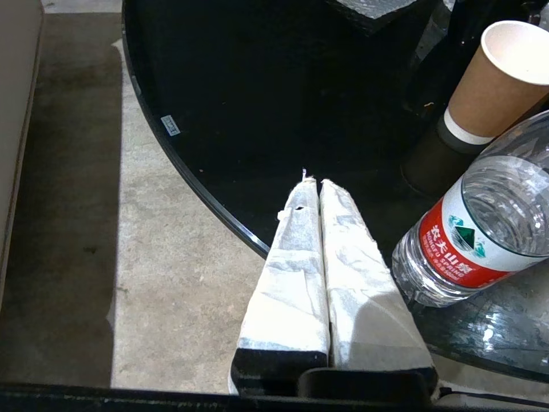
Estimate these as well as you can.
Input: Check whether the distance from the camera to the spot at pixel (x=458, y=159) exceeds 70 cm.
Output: No.
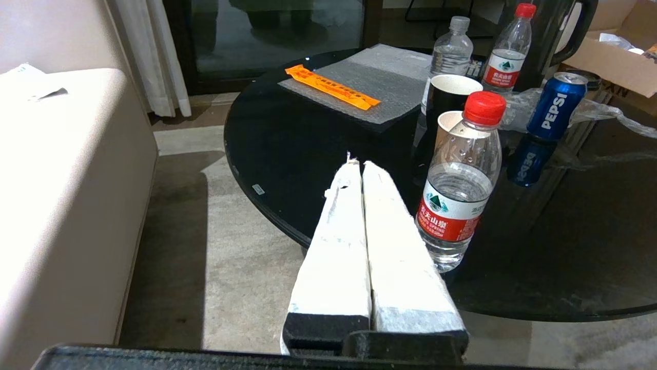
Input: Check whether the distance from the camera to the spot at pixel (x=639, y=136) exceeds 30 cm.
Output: Yes.
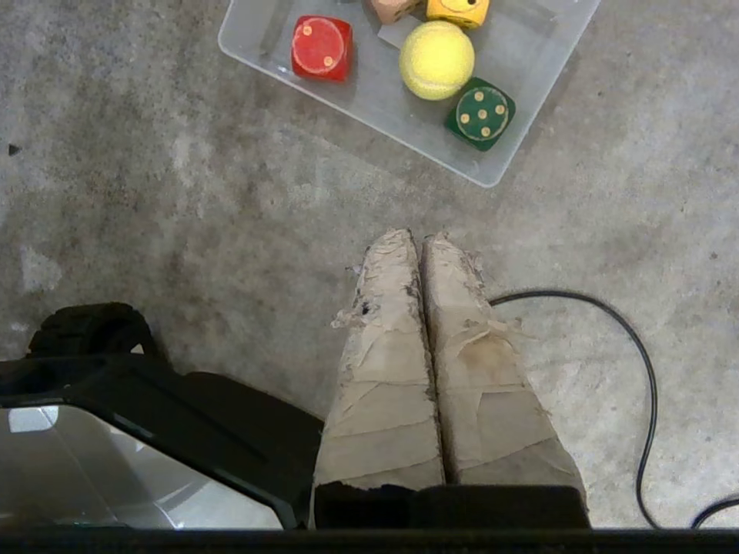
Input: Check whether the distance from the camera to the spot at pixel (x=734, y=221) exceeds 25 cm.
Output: Yes.
